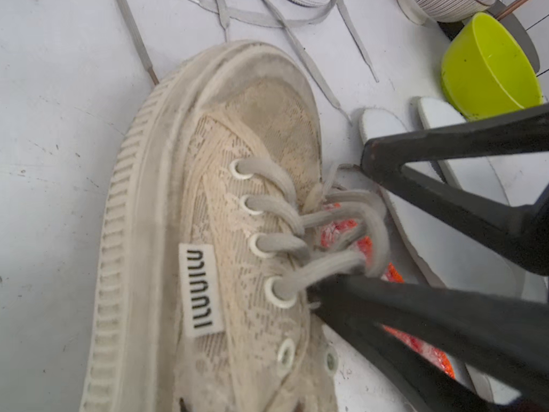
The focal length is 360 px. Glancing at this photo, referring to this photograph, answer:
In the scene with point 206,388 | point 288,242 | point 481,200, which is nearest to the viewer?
point 206,388

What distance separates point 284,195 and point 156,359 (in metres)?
0.066

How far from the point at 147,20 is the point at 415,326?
222mm

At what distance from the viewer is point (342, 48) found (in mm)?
359

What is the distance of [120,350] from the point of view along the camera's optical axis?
0.297ft

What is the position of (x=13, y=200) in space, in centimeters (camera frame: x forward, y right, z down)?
(14.0, -11.6, -0.3)

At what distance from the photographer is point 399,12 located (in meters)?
0.461

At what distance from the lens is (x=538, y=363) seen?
8.1cm

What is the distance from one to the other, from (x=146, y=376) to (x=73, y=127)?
5.25 inches

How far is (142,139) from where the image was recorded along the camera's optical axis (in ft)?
0.379

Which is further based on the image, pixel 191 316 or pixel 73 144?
pixel 73 144

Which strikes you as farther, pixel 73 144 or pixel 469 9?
pixel 469 9

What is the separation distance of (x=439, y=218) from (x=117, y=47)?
0.612ft

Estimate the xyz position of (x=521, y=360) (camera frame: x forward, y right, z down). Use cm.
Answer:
(8.3, 4.7, 2.9)

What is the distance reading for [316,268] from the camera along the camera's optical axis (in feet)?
0.342

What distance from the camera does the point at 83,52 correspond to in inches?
7.38

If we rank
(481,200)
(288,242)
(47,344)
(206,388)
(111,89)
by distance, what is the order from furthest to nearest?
(111,89) > (481,200) > (47,344) > (288,242) > (206,388)

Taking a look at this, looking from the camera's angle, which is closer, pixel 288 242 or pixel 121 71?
pixel 288 242

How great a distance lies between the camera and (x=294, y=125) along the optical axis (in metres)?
0.166

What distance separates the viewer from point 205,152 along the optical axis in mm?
119

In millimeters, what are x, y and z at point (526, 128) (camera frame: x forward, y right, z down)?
(133, 75, -22)

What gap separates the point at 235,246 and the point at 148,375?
0.040 metres

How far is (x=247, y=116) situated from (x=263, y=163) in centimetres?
3.1
